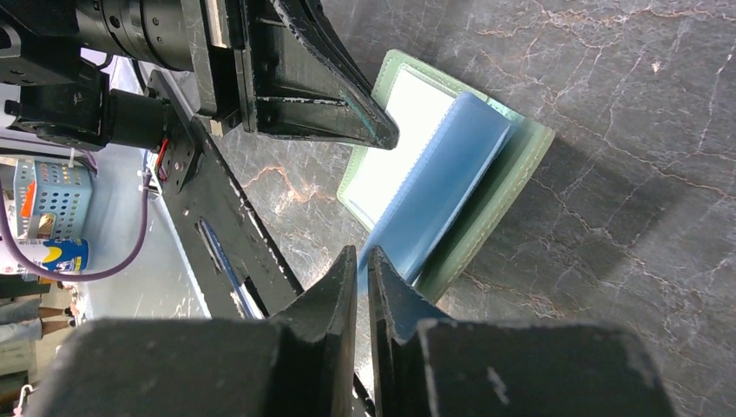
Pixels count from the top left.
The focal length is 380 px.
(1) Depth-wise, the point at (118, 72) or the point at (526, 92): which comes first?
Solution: the point at (526, 92)
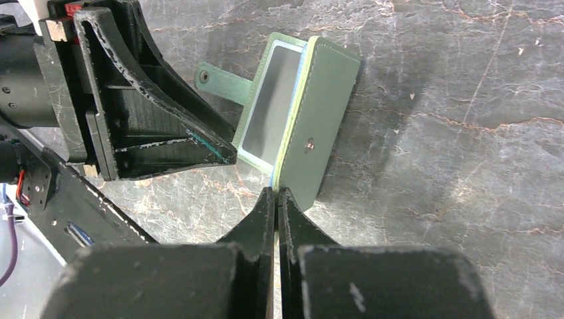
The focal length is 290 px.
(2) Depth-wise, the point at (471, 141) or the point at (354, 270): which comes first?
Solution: the point at (354, 270)
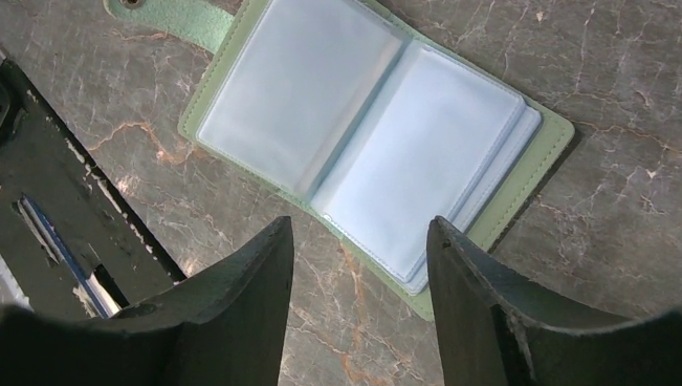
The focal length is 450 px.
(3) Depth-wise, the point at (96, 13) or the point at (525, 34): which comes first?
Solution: the point at (525, 34)
